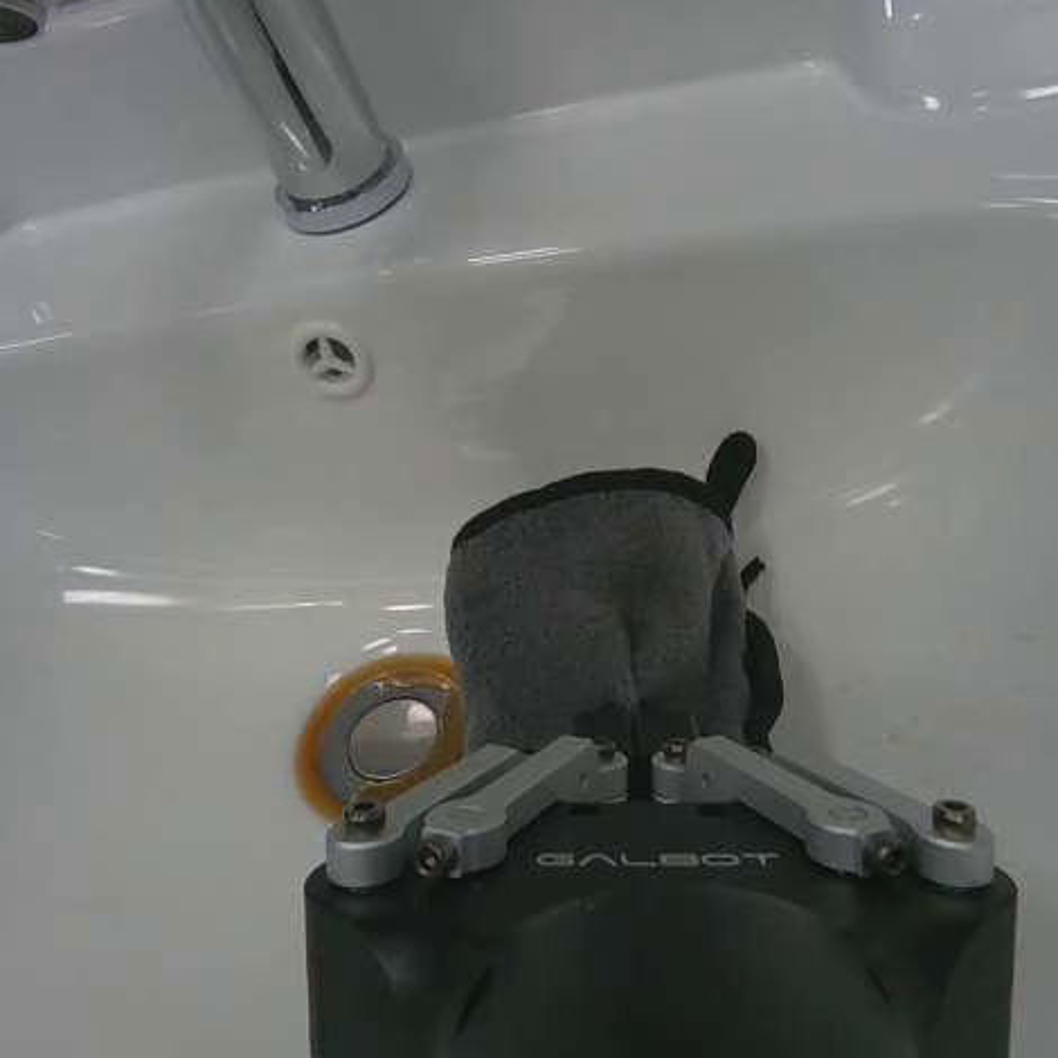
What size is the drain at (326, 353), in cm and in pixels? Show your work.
Real size ≈ 2.9 cm
Opposite edges: (299, 326), (361, 388)
Size in the image = √((361 − 299)² + (388 − 326)²) = 88 px
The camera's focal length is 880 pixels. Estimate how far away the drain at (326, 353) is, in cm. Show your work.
Depth = focal length × real size / size in the image = 880 × 2.9 / 88 = 29.0 cm
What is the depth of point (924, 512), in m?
0.261
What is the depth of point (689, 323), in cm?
27.4
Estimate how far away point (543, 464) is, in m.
0.311
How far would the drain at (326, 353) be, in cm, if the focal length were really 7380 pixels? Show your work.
Depth = focal length × real size / size in the image = 7380 × 2.9 / 88 = 243.2 cm
